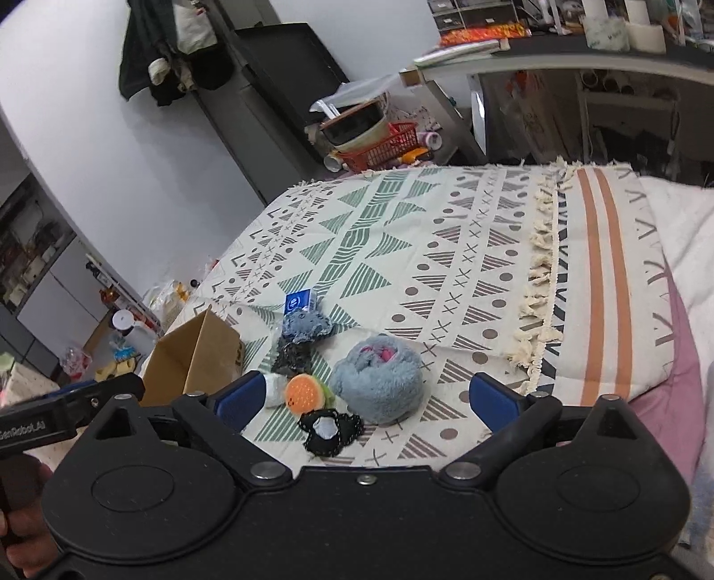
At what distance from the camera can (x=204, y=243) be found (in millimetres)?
1630

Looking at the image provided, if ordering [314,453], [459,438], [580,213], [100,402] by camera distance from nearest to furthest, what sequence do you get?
[100,402] → [459,438] → [314,453] → [580,213]

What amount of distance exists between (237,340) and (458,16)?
89.5 cm

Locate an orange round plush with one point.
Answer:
[306, 395]

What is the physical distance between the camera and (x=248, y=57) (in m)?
0.74

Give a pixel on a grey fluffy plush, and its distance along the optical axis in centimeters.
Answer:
[379, 386], 30.4 centimeters

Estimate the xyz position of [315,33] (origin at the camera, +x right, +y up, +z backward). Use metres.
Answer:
(-0.183, 0.939, -0.922)

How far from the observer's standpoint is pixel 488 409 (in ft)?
0.37

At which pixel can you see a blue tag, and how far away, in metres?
[301, 333], 0.428 metres

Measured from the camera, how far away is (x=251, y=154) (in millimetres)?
1630

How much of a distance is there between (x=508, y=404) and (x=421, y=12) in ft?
3.55

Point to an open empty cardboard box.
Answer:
(197,357)

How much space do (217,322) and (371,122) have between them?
0.55 m

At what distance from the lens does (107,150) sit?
3.607 ft

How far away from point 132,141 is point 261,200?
0.88m

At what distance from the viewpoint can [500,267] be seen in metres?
0.42

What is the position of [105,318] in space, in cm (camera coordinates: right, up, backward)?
(-212.1, -20.1, -209.5)

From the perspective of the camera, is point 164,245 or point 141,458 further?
point 164,245

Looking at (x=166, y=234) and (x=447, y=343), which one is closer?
(x=447, y=343)

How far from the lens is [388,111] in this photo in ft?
2.48

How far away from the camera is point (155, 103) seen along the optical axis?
1.23 metres
